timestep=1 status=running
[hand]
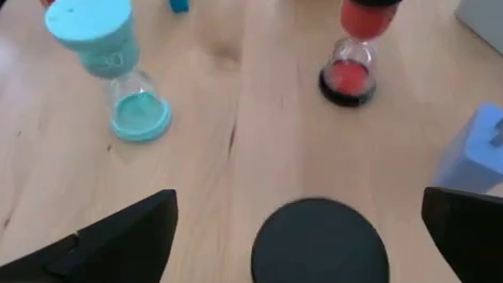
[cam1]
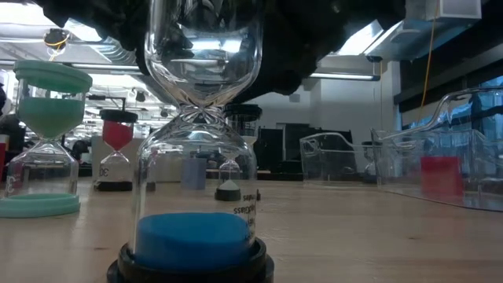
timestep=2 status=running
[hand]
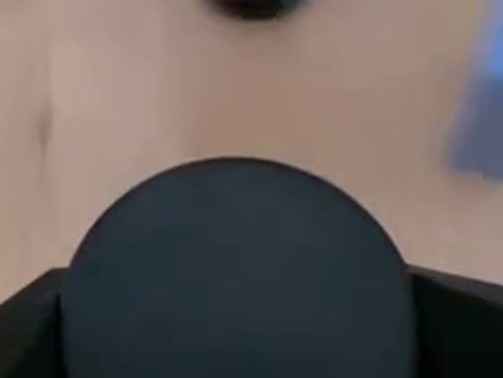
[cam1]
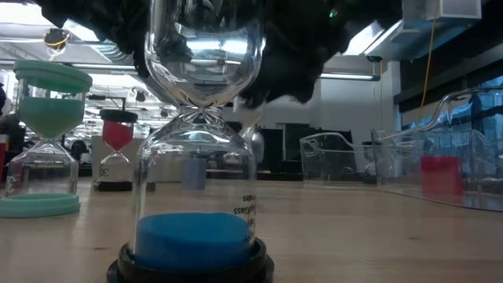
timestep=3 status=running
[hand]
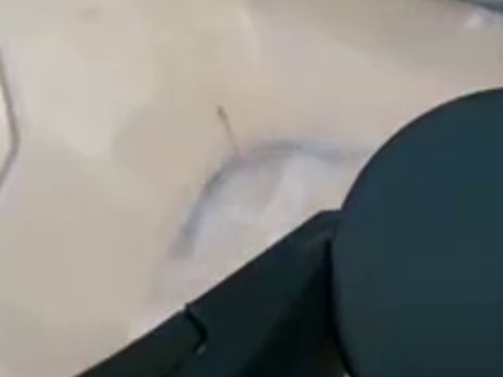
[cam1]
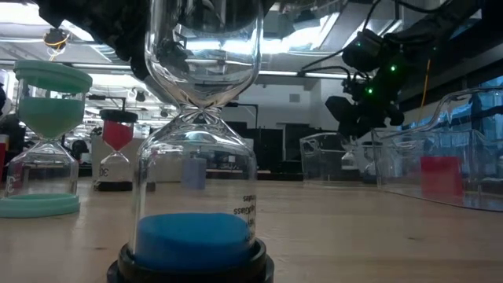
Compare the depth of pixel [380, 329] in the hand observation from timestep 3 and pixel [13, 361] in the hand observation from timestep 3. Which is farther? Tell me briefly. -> Pixel [13, 361] in the hand observation from timestep 3 sits farther back.
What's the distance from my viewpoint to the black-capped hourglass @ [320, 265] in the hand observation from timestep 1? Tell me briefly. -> I'd estimate 11.3cm.
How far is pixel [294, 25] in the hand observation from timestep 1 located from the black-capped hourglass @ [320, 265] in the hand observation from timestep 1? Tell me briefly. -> They're about 26.0cm apart.
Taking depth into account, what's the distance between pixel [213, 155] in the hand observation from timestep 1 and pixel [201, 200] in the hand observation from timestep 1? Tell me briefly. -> Looks like 3.5cm.
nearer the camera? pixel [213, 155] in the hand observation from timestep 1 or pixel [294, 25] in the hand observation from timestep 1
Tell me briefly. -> Pixel [213, 155] in the hand observation from timestep 1 is in front.
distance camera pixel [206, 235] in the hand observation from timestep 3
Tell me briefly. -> Pixel [206, 235] in the hand observation from timestep 3 sits about 23.6cm away.
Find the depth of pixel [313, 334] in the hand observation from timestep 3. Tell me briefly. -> The depth is 8.5cm.
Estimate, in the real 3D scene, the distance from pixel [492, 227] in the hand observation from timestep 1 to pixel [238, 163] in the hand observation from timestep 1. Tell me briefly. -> Straight line: 18.4cm.
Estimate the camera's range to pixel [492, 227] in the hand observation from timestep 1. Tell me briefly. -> Depth: 7.5cm.
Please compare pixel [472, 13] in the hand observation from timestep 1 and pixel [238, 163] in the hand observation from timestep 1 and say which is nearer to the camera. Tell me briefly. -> Pixel [238, 163] in the hand observation from timestep 1 sits closer.
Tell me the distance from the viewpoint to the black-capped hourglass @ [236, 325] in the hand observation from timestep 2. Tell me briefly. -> Maybe 8.7cm.
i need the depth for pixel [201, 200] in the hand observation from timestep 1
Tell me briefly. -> I'd estimate 23.4cm.
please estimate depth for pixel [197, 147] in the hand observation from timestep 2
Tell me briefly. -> 24.8cm from the camera.
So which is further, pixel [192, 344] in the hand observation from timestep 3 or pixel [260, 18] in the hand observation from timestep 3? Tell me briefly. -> That would be pixel [260, 18] in the hand observation from timestep 3.
